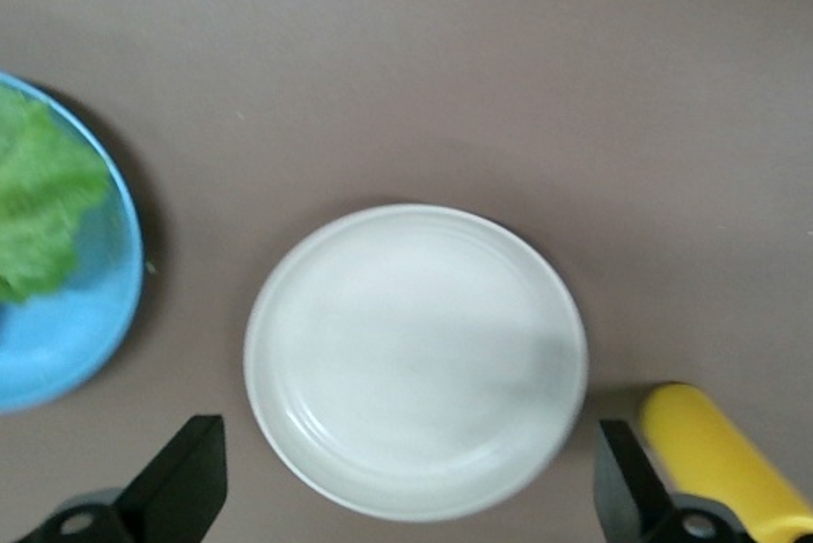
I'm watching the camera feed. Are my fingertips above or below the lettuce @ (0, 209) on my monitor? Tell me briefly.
The fingertips appear below the lettuce @ (0, 209) in the image.
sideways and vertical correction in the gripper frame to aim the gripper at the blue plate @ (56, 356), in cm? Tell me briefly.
Shift 22.7 cm left and 5.6 cm down.
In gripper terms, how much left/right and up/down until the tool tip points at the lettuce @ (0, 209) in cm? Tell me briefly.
That's 23.4 cm left and 3.6 cm up.
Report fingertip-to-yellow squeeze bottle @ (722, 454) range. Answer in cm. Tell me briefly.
23.4 cm away.
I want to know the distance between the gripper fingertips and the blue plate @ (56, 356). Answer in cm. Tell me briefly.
31.2 cm away.
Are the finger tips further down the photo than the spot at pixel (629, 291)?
Yes.
